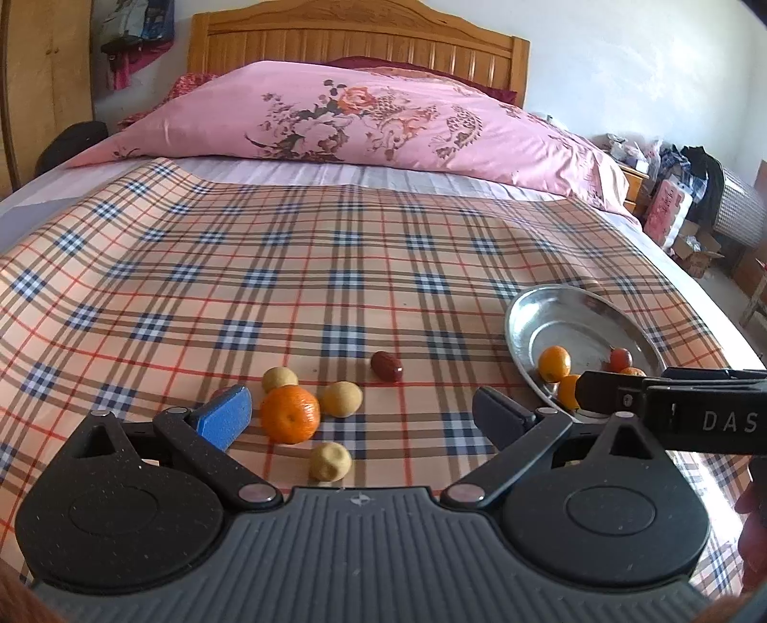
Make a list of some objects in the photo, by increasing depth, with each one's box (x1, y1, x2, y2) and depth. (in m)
round beige longan: [309, 442, 352, 482]; 0.214 m
orange fruit: [260, 385, 320, 444]; 0.232 m
round beige longan: [320, 381, 363, 418]; 0.257 m
round beige longan: [261, 367, 298, 393]; 0.266 m
orange fruit: [557, 374, 580, 410]; 0.276 m
dark red date: [371, 351, 403, 382]; 0.290 m
orange fruit: [537, 346, 571, 383]; 0.294 m
round metal bowl: [505, 284, 666, 420]; 0.375 m
pink floral blanket: [71, 61, 633, 219]; 0.787 m
wooden headboard: [188, 0, 529, 106]; 1.523 m
wooden nightstand: [618, 162, 649, 218]; 1.653 m

